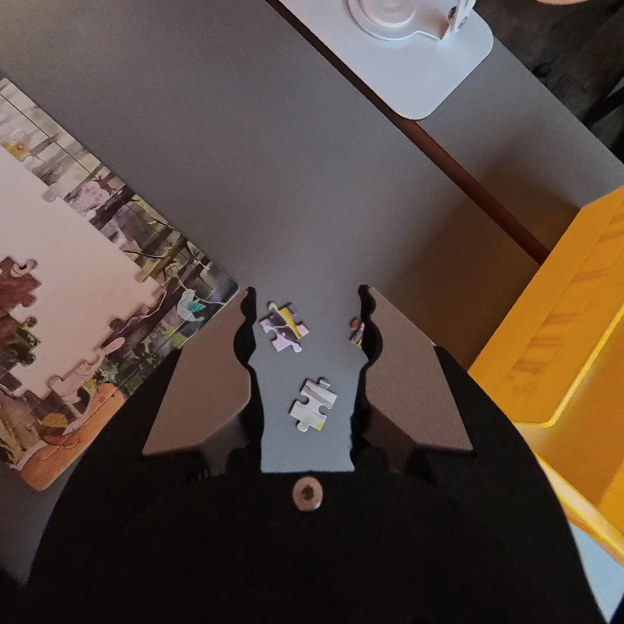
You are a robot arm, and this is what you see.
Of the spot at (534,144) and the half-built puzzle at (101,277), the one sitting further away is the spot at (534,144).
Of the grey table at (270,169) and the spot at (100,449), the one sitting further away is the grey table at (270,169).
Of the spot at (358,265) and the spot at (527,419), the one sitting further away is the spot at (358,265).
